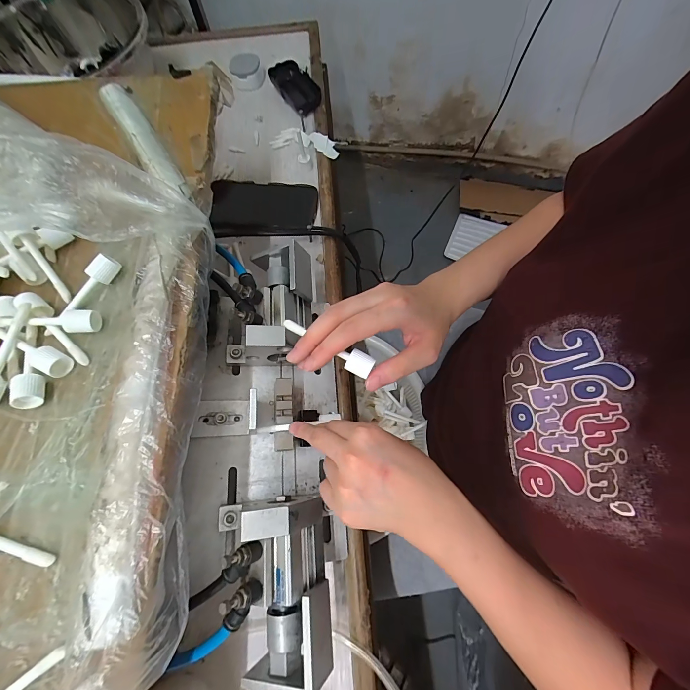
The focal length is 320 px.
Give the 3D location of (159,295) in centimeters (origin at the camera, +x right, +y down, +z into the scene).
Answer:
(-14.7, -3.9, 25.0)

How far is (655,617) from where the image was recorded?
0.166 meters

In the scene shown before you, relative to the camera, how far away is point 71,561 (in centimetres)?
20.4

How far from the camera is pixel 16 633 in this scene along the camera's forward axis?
0.194 metres

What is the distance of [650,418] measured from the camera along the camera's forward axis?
0.170 metres

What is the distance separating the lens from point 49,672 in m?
0.186

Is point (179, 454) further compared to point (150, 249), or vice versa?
point (150, 249)

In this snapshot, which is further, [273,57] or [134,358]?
[273,57]

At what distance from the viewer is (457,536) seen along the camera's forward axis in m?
0.222

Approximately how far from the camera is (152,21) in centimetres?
105.1

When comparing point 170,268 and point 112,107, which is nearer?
point 170,268

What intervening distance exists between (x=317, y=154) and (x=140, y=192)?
33.7 centimetres

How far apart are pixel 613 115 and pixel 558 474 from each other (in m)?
1.255

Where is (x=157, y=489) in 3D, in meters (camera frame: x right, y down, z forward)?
(-0.120, 0.093, 0.203)

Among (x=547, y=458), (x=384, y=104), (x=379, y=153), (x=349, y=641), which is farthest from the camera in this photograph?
(x=379, y=153)

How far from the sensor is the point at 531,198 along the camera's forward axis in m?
1.393

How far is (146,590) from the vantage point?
18.5 centimetres

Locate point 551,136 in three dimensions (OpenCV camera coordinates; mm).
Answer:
(792, -798, 1211)

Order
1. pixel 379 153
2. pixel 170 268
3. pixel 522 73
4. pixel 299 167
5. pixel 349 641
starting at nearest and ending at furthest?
pixel 170 268, pixel 349 641, pixel 299 167, pixel 522 73, pixel 379 153

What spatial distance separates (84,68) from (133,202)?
1.852 ft

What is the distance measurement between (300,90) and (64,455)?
0.656 meters

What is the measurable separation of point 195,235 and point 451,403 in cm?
32.1

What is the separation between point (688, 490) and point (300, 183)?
51.1cm
